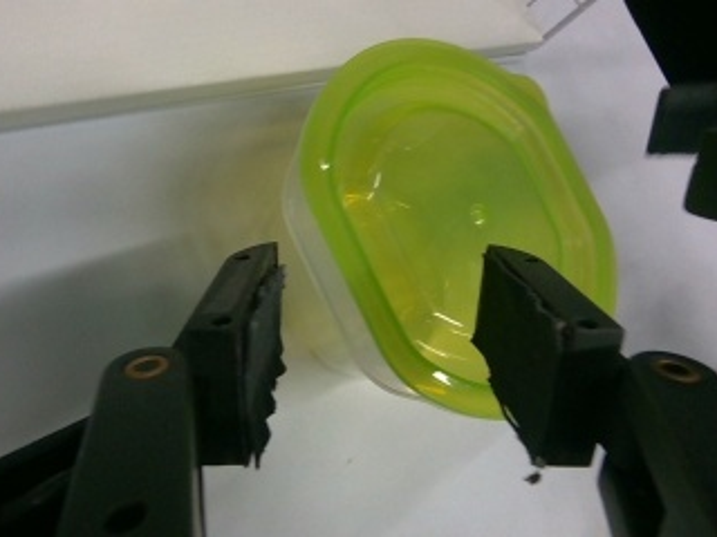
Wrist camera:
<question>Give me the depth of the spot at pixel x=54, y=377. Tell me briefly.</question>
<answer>Close to 4.7 inches.</answer>
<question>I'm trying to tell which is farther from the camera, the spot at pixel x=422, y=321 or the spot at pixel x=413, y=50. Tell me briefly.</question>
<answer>The spot at pixel x=413, y=50, I'd say.</answer>
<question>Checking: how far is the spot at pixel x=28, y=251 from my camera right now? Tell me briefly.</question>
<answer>About 4.9 inches.</answer>
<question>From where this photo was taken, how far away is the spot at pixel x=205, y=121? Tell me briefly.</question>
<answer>Looks like 6.4 inches.</answer>
